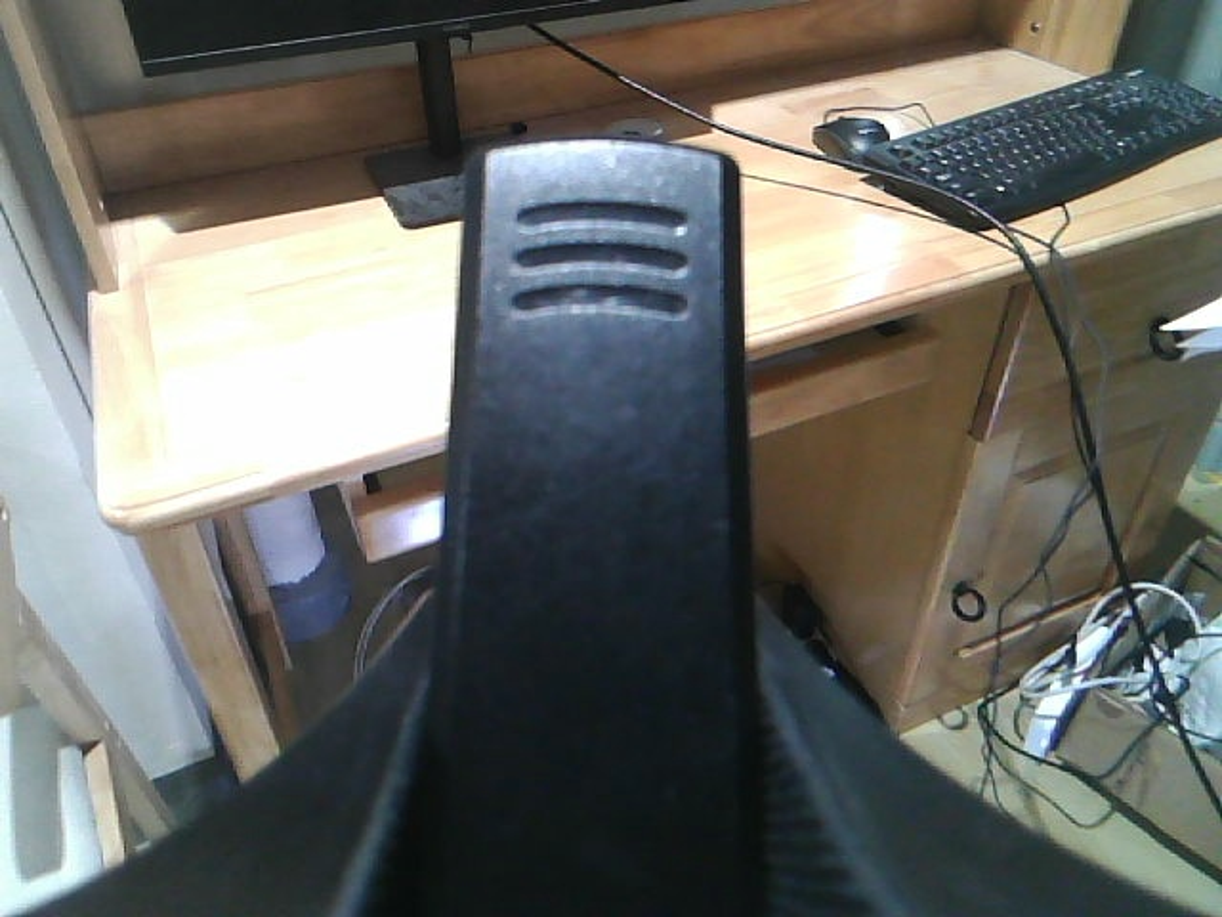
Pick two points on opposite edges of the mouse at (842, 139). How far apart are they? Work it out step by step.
Physical size ~ 8.1 cm
Opposite edges: (812, 139), (888, 139)
Apparent size = 888 - 812 = 76 px
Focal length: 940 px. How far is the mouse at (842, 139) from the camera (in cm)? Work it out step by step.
Distance = focal length * physical size / apparent size = 940 * 8.1 / 76 = 100.2 cm
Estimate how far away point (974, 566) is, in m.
1.132
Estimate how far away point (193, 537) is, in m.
0.639
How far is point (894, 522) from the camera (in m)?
1.164
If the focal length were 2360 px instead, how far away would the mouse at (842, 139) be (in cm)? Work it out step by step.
Distance = focal length * physical size / apparent size = 2360 * 8.1 / 76 = 251.5 cm
